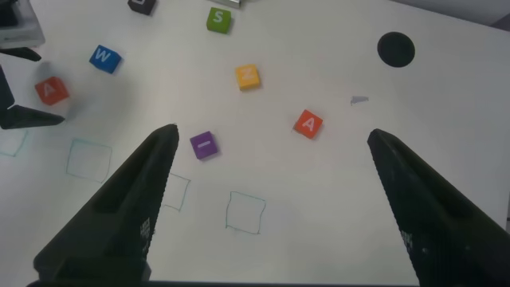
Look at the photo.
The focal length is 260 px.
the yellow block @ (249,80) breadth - 1.2 inches
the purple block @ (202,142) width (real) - 1.1 inches
